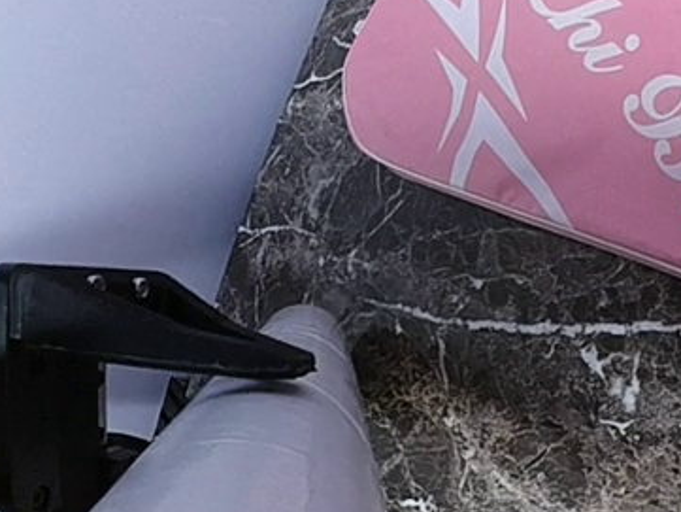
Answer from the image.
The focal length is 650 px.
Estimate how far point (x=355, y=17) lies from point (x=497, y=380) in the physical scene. 41.0 cm
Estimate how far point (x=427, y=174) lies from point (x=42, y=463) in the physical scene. 31.0 cm
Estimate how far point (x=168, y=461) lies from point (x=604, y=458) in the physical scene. 23.0 cm
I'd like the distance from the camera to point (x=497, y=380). 34.1 cm
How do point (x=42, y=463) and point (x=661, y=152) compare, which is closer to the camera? point (x=42, y=463)
